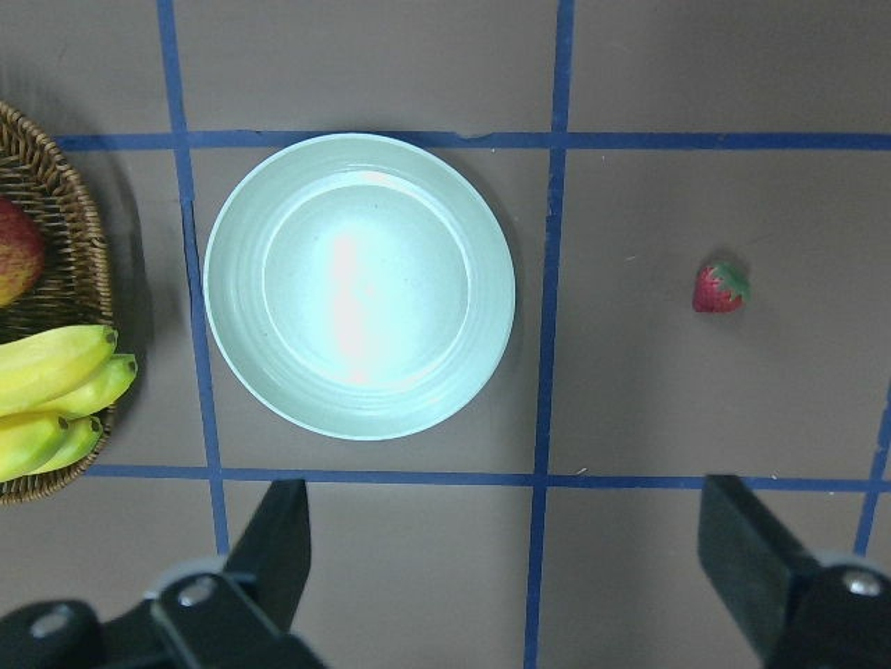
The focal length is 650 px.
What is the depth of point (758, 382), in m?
0.443
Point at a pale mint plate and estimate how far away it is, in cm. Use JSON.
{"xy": [359, 271], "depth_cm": 42.5}
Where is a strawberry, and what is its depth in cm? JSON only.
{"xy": [721, 286], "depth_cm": 39.7}
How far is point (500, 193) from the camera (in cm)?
41.3
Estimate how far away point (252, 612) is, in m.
0.095
